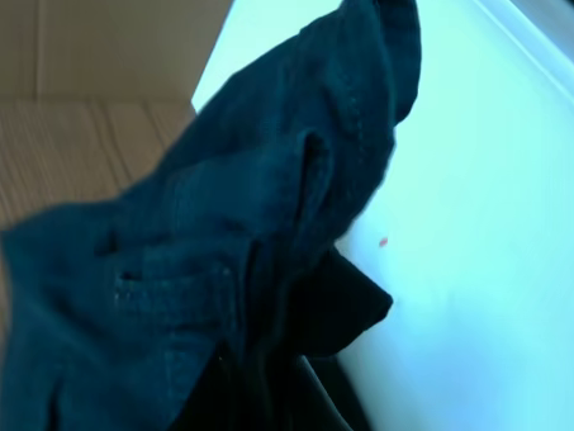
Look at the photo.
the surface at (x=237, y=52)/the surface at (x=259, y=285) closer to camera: The surface at (x=259, y=285).
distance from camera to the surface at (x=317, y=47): 0.116 m.
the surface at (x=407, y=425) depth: 0.401 m.
